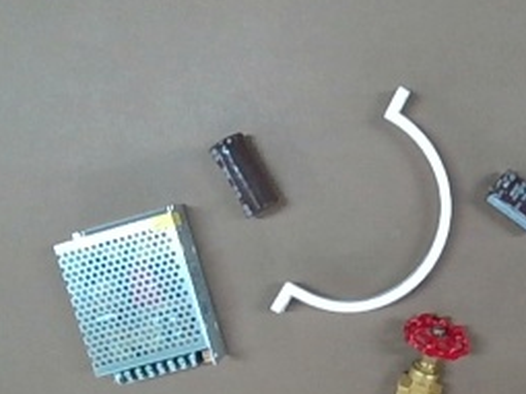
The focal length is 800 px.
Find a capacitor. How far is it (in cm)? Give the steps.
Position in the image: (246, 176)
Endpoints: (226, 136), (267, 210)
Span in pixels = sqrt((267 - 226)^2 + (210 - 136)^2) = 85 px
Real span: about 6.5 cm
Depth = focal length * real span / span in pixels = 800 * 6.5 / 85 = 61.2 cm
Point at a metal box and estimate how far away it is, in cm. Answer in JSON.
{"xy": [139, 293], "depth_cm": 62.3}
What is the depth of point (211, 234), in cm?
64.6
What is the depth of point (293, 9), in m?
0.62
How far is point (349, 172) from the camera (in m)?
0.63
